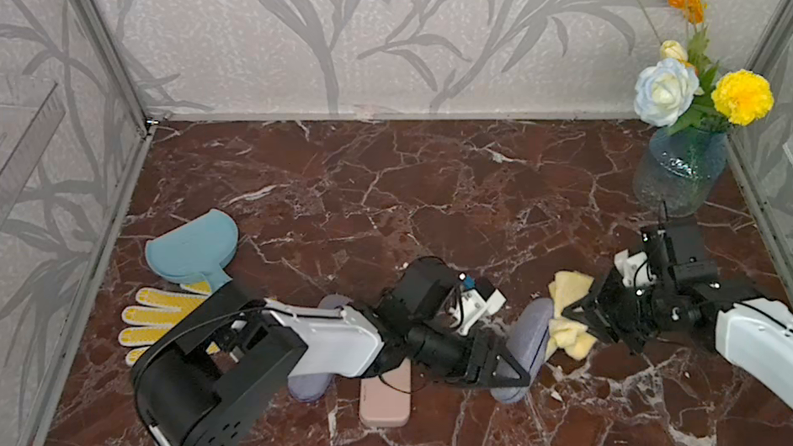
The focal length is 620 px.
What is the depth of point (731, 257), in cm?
103.3
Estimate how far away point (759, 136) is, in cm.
120.1
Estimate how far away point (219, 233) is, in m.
1.061
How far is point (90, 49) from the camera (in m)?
1.097
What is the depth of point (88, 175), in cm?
109.9
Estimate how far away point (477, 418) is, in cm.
86.4
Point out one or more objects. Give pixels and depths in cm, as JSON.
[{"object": "artificial flower bouquet", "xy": [685, 87], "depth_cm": 79.9}, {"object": "glass flower vase", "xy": [673, 172], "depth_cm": 100.4}]
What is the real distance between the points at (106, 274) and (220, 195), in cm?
22.7
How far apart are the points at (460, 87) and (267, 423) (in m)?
0.697
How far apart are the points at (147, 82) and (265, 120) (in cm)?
23.4
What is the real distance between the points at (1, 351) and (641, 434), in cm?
89.6
